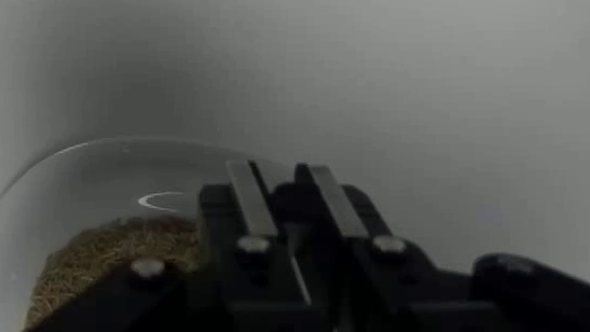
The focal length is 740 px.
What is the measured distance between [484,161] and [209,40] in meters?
0.166

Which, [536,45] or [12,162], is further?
[536,45]

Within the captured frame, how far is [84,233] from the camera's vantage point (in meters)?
0.385

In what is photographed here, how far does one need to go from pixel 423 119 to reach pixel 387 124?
0.020 m

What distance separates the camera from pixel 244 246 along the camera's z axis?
0.125m

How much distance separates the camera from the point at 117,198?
1.284 feet

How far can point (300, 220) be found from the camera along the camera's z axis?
0.151 metres

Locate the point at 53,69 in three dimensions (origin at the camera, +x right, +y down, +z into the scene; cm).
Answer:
(-13.7, -5.5, 40.4)

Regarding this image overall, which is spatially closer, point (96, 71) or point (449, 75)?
point (96, 71)

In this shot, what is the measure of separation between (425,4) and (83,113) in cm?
21.1

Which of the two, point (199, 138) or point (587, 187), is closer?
point (199, 138)

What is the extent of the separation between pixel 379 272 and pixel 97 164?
0.966 feet

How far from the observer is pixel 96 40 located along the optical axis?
41.4cm

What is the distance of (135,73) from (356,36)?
0.131 m

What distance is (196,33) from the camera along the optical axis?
42.6cm

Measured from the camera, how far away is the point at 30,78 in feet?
1.313

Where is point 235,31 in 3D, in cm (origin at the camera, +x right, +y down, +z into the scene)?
(-3.5, -7.9, 43.1)

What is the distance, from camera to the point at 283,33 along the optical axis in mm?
436

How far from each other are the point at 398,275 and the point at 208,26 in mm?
325

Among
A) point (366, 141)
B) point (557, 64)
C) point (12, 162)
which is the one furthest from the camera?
point (557, 64)

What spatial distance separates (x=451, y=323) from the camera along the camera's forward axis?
0.352ft

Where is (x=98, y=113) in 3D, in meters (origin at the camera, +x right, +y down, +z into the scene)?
(-0.110, -0.029, 0.402)

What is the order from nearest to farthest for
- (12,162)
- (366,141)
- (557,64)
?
(12,162) < (366,141) < (557,64)
